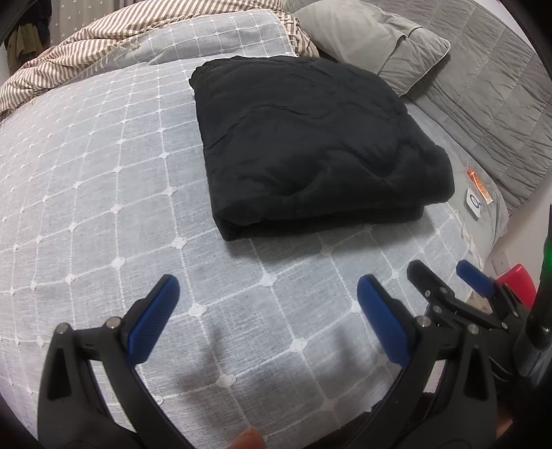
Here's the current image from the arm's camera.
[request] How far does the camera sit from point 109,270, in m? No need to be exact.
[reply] 0.17 meters
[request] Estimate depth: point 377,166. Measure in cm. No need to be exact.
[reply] 18 centimeters
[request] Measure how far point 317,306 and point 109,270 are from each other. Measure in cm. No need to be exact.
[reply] 21 centimeters
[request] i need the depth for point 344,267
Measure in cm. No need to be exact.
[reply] 22 centimeters
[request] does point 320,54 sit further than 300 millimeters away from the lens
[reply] yep
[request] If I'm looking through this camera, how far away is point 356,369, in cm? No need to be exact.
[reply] 16 centimeters
